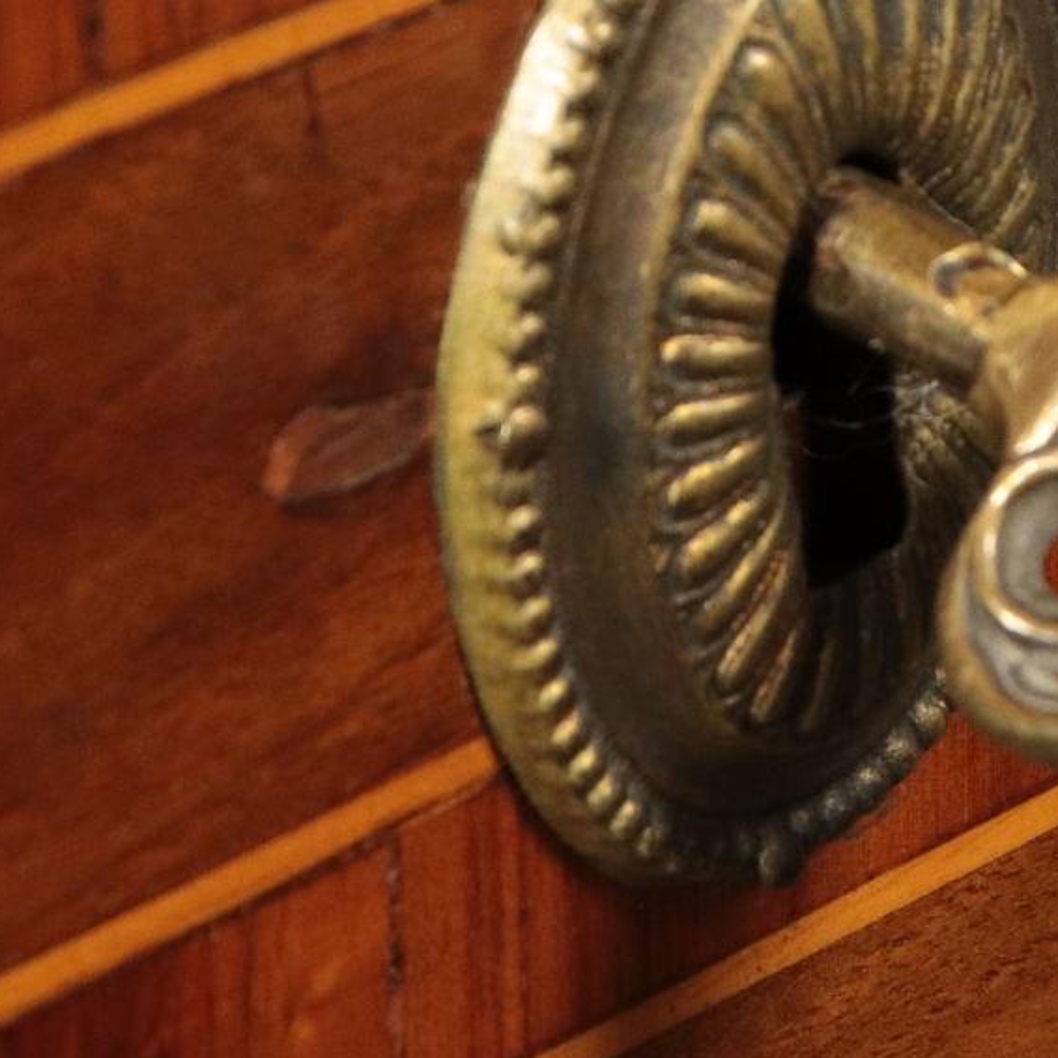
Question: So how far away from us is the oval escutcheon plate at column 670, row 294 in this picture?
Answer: The camera is 28.3cm from the oval escutcheon plate at column 670, row 294.

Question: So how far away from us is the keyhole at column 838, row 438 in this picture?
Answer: The camera is 30.0cm from the keyhole at column 838, row 438.

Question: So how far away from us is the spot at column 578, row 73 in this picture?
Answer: The camera is 27.8cm from the spot at column 578, row 73.

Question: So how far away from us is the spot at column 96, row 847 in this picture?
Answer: The camera is 27.7cm from the spot at column 96, row 847.

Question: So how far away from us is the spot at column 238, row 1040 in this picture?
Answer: The camera is 28.6cm from the spot at column 238, row 1040.

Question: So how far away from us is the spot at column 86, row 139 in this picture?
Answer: The camera is 26.4cm from the spot at column 86, row 139.

